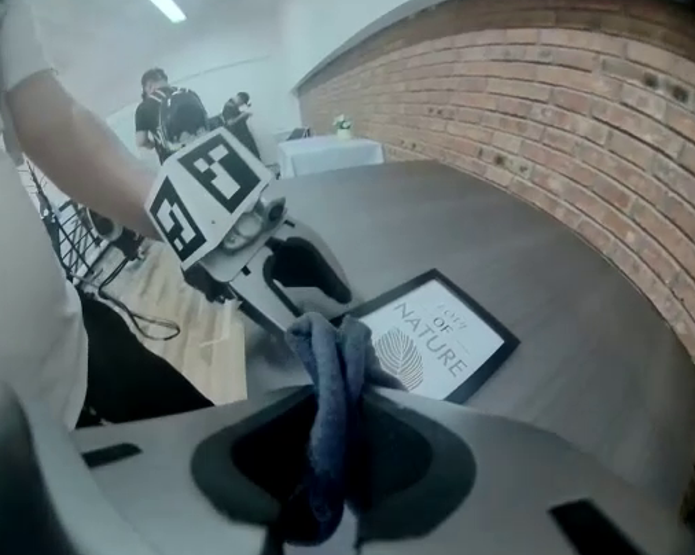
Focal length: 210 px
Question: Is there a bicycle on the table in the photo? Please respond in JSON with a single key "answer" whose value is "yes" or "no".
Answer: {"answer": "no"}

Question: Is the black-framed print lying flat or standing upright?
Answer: The black-framed print is lying flat.

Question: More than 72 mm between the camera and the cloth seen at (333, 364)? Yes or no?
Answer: Yes.

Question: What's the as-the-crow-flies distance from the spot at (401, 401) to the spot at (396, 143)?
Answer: 1341 mm.

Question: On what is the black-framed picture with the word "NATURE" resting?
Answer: On the dark tabletop

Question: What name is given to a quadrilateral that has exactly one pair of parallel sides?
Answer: A trapezoid (or trapezium)

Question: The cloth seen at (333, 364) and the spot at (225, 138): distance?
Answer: 180 mm.

